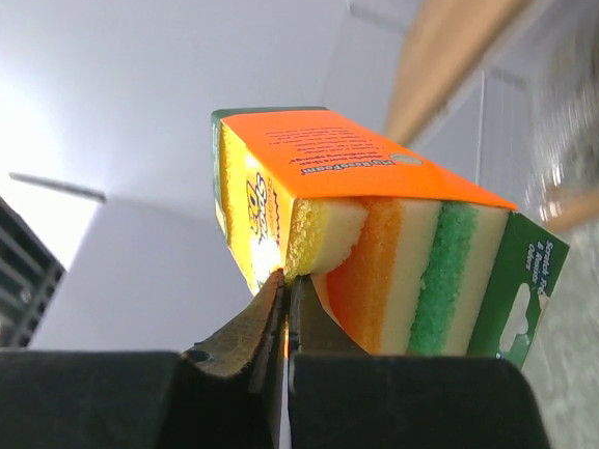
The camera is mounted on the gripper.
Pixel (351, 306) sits 14.2 cm from the camera.
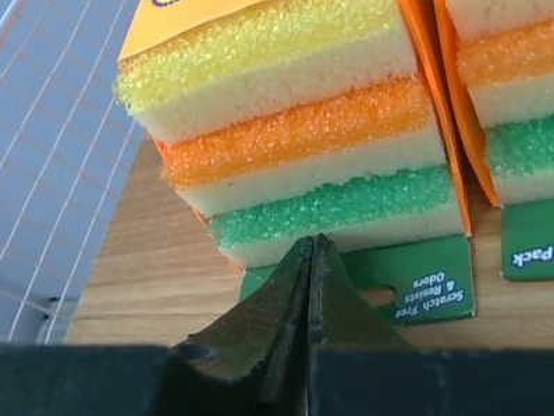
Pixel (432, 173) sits 12.8 cm from the camera.
